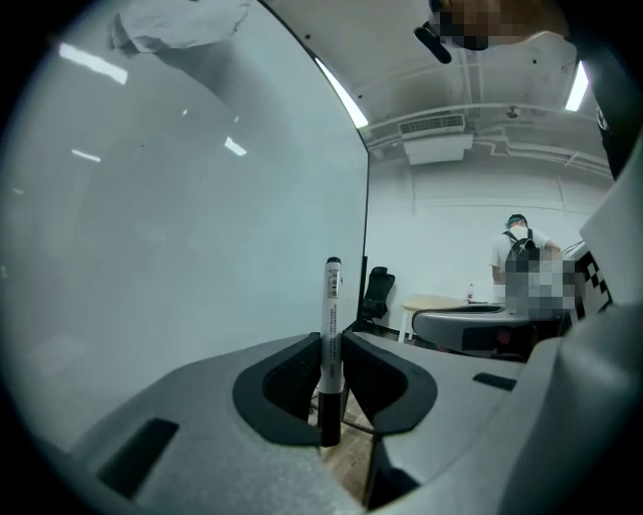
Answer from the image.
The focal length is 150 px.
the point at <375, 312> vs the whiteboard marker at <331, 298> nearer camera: whiteboard marker at <331, 298>
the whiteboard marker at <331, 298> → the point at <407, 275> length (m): 2.4
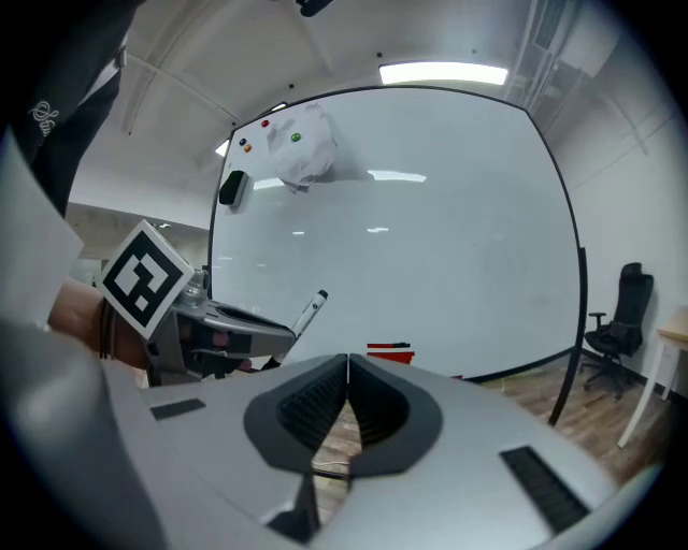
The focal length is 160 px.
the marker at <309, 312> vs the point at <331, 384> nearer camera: point at <331, 384>
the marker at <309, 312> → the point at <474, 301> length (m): 0.3
